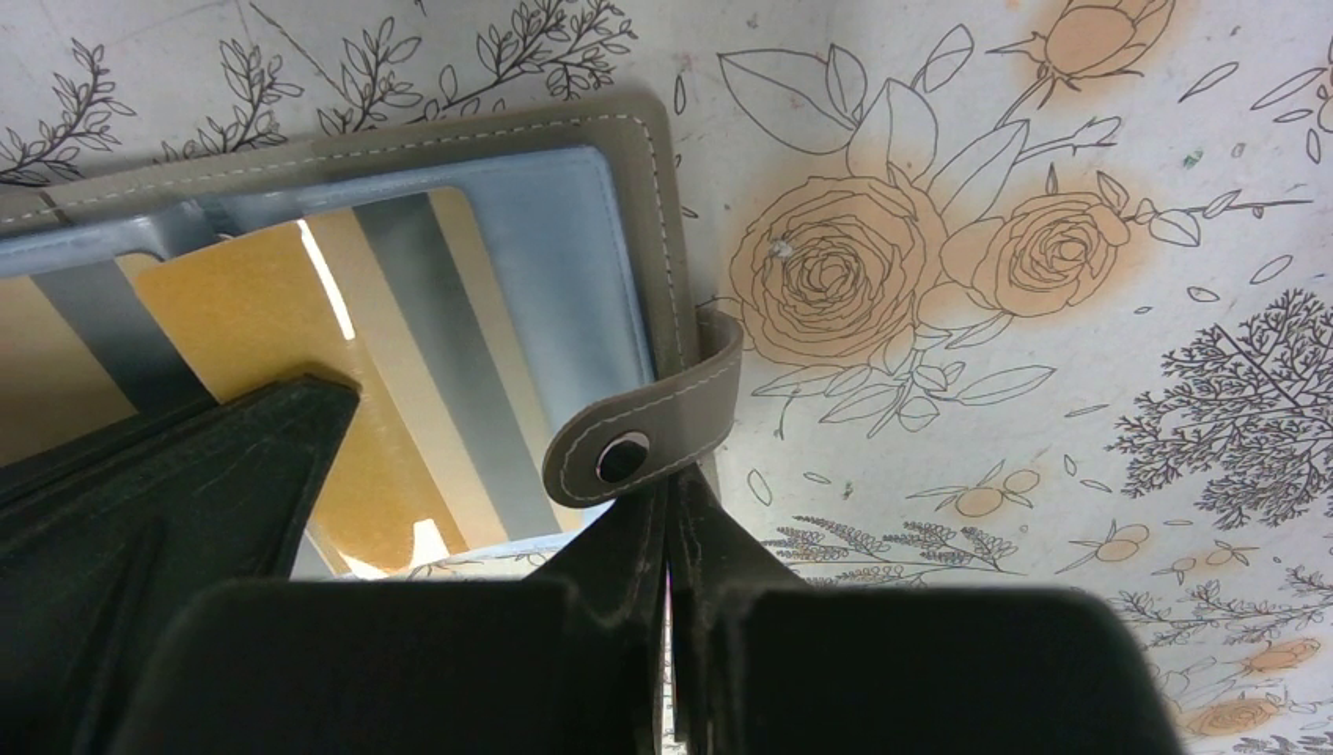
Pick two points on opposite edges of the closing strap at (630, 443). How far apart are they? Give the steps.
Physical span: about 4.1 cm
Endpoints: (559, 503), (740, 352)
Apparent span = sqrt((740 - 559)^2 + (503 - 352)^2) = 236 px
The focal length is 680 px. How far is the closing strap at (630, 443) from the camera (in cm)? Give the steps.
Distance = focal length * physical span / apparent span = 680 * 4.1 / 236 = 11.8 cm
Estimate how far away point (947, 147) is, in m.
0.115
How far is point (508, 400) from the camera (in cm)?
13.7
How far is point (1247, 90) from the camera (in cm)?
11.1
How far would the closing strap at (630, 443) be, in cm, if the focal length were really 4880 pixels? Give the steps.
Distance = focal length * physical span / apparent span = 4880 * 4.1 / 236 = 84.8 cm
